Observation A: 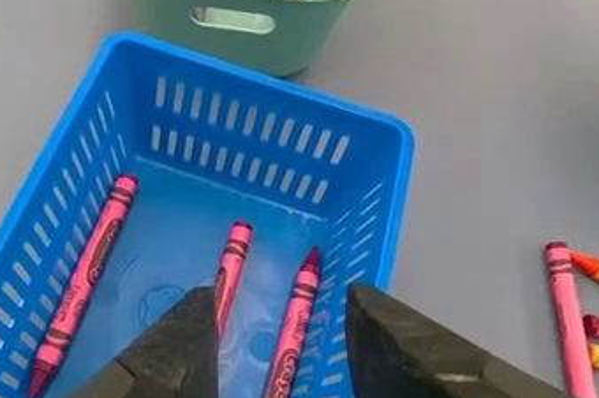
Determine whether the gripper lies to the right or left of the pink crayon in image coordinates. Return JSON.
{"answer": "right"}
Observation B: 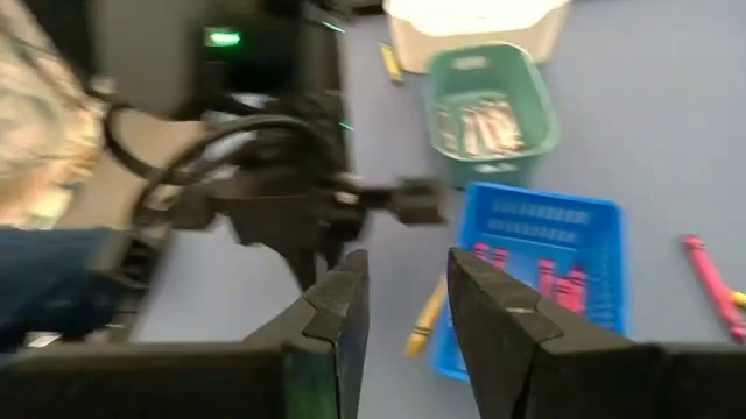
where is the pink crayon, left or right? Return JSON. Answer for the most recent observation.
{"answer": "right"}
